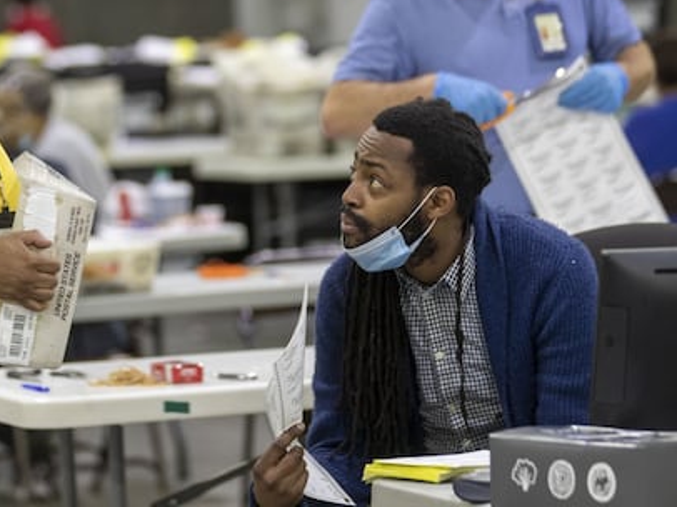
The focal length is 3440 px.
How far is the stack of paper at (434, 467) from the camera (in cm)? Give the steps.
Edges: (363, 475), (490, 464)
Real span ≈ 17.1 cm
Span in pixels = √((490 - 363)² + (475 - 464)²) = 127 px
Depth = focal length × real span / span in pixels = 3440 × 17.1 / 127 = 463.2 cm
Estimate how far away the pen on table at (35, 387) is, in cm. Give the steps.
Edges: (20, 385), (50, 389)
Real span ≈ 5.7 cm
Span in pixels = √((50 - 20)² + (389 - 385)²) = 30 px
Depth = focal length × real span / span in pixels = 3440 × 5.7 / 30 = 653.6 cm
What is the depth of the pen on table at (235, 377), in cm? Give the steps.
Edges: (217, 376), (257, 377)
Real span ≈ 7.9 cm
Span in pixels = √((257 - 217)² + (377 - 376)²) = 40 px
Depth = focal length × real span / span in pixels = 3440 × 7.9 / 40 = 679.4 cm
